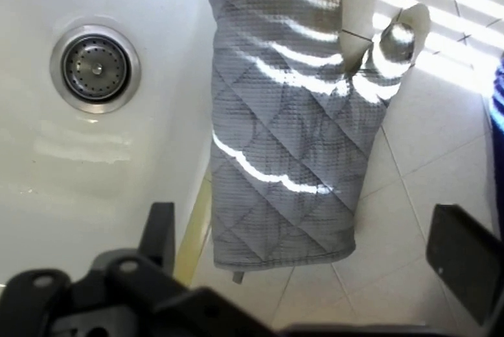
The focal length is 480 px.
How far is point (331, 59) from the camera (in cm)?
42.7
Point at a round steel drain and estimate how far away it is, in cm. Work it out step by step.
Position in the image: (96, 70)
Edges: (50, 69), (139, 69)
Span in pixels = 139 - 50 = 89 px
True span ≈ 11.3 cm
Depth = focal length × true span / span in pixels = 480 × 11.3 / 89 = 60.9 cm
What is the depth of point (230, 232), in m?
0.477
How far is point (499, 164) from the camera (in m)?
0.488
